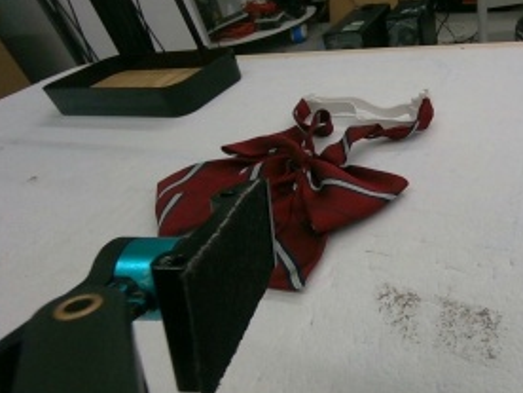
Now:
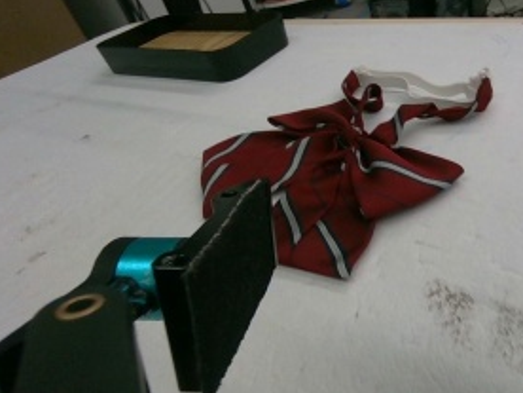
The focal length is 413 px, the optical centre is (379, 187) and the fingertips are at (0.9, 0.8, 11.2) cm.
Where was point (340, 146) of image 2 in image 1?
[292, 168]
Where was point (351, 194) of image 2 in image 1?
[303, 212]
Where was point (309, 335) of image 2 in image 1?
[266, 345]
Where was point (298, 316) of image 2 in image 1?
[255, 329]
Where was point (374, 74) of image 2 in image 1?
[323, 101]
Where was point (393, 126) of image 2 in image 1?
[341, 147]
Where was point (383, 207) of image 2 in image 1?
[334, 222]
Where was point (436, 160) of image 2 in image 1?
[383, 175]
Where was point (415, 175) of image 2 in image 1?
[364, 190]
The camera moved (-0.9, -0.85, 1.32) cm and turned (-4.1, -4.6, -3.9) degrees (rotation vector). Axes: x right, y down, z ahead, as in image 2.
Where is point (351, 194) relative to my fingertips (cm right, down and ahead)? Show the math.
In image 1: (303, 212)
Lens distortion: small
With the camera's turn undone = (303, 212) rotated by (4.1, 4.6, 3.9) degrees = (336, 178)
Parallax in y = 178 - 194 = -16 px
Pixels from centre = 178 - 187 = -9 px
Depth = (focal length * move down - pixels from centre * move ahead) / parallax = (413 * (-0.85) - (-9) * 1.32) / (-16) = (-351.05 - (-11.88)) / (-16) = -339.17 / (-16) = 21.2 cm
Right of the camera = (x - centre x) * depth / focal length = (351 - 379) * 21.2 / 413 = -1.4 cm
Down from the camera = (y - centre y) * depth / focal length = (194 - 187) * 21.2 / 413 = 0.4 cm
From the fingertips = (right, down, depth) - fingertips = (-1.4, 0.4, 21.2) - (0.9, 0.8, 11.2) = (-2.3, -0.4, 10.0) cm
Would closing now pinch that exact spot? no
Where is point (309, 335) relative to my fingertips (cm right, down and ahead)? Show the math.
In image 1: (266, 345)
Lens distortion: small
With the camera's turn undone = (266, 345) rotated by (4.1, 4.6, 3.9) degrees = (294, 303)
Parallax in y = 303 - 335 = -32 px
Pixels from centre = 303 - 187 = 116 px
Depth = (focal length * move down - pixels from centre * move ahead) / parallax = (413 * (-0.85) - 116 * 1.32) / (-32) = (-351.05 - 153.12) / (-32) = -504.17 / (-32) = 15.8 cm
Right of the camera = (x - centre x) * depth / focal length = (309 - 379) * 15.8 / 413 = -2.7 cm
Down from the camera = (y - centre y) * depth / focal length = (335 - 187) * 15.8 / 413 = 5.7 cm
From the fingertips = (right, down, depth) - fingertips = (-2.7, 5.7, 15.8) - (0.9, 0.8, 11.2) = (-3.6, 4.9, 4.6) cm
Would closing now pinch that exact spot? no
